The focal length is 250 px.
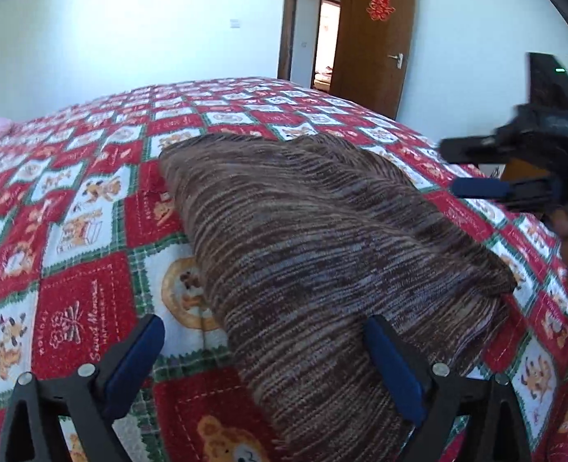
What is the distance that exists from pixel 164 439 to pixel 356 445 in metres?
0.073

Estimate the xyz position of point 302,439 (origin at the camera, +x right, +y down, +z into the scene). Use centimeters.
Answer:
(0.8, 7.1, 6.4)

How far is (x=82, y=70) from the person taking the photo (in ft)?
3.369

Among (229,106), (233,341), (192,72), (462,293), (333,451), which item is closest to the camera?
(333,451)

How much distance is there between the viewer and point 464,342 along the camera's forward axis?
0.324ft

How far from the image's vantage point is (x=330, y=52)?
3183 mm

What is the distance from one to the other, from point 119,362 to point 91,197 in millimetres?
192

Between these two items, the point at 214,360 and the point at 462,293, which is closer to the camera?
the point at 214,360

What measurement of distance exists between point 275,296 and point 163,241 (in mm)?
93

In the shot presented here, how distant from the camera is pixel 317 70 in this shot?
3495 mm

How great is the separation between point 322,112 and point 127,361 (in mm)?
520

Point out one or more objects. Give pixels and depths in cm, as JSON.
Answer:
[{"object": "quilted bed", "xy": [76, 295], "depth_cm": 10.9}]

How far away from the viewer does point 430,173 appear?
0.308 m

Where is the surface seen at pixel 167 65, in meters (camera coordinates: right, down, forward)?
(-0.792, -1.203, 1.380)

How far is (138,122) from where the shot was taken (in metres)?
0.350

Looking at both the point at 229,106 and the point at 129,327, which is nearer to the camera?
the point at 129,327

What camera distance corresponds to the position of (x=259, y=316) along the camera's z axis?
91mm

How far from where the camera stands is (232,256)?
4.17 inches
